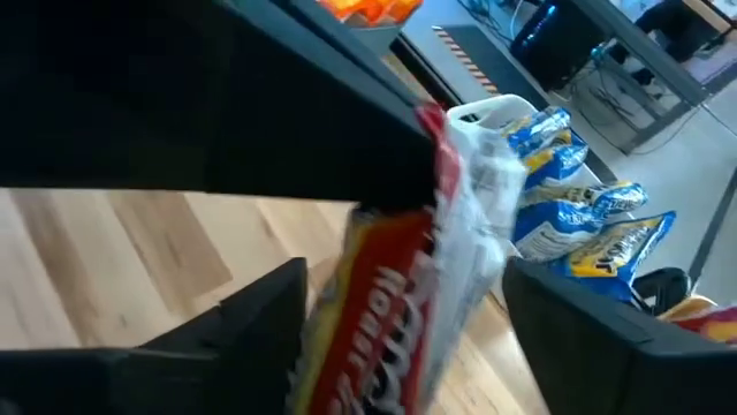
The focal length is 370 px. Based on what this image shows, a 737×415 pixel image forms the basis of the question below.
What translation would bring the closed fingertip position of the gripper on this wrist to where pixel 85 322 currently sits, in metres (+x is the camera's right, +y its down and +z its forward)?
(-0.176, 0.047, 0.101)

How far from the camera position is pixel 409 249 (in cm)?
6.6

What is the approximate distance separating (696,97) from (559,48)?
88.3cm

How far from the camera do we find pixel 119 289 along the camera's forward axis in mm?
225

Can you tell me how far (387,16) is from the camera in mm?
401

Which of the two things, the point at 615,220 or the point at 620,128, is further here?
the point at 620,128

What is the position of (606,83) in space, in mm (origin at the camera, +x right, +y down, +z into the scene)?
(1790, -963, 2878)

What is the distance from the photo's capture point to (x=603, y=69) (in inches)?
112.05

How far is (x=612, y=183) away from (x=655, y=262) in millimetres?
2211

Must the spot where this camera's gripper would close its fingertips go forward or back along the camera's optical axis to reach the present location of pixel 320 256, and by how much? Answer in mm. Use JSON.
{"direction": "forward", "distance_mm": 184}

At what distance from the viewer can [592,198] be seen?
0.31 meters

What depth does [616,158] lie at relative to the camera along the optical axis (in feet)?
8.30

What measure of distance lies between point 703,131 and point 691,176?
1082 mm

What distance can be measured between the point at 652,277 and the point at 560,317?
1.475ft

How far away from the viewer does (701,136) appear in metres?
3.46

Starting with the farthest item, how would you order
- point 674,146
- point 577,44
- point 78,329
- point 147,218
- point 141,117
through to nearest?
point 674,146 > point 577,44 > point 147,218 > point 78,329 > point 141,117

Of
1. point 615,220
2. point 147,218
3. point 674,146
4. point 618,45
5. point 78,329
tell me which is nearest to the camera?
point 78,329

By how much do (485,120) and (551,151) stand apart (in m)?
0.10

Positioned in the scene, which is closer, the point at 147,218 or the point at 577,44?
the point at 147,218

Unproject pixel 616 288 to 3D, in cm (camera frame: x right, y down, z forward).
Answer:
(16.5, 5.6, 25.4)

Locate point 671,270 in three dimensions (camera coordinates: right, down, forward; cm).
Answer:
(33.4, 7.1, 41.8)

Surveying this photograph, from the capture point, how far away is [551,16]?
2499 mm

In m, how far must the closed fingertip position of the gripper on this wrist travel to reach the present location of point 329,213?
0.21

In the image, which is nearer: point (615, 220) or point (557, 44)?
point (615, 220)

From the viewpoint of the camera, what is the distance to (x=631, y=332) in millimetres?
64

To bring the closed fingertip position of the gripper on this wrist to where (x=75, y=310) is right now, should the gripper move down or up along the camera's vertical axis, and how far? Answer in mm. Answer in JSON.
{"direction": "down", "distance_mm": 40}

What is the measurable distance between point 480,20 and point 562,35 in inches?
24.87
